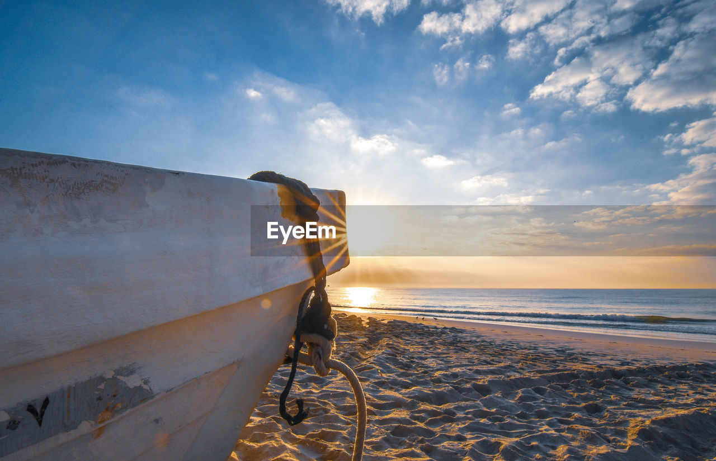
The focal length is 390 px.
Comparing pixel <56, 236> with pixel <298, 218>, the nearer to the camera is pixel <56, 236>.
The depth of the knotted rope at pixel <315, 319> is 101.4 cm.
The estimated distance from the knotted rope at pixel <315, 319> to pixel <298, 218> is 27.0 cm.
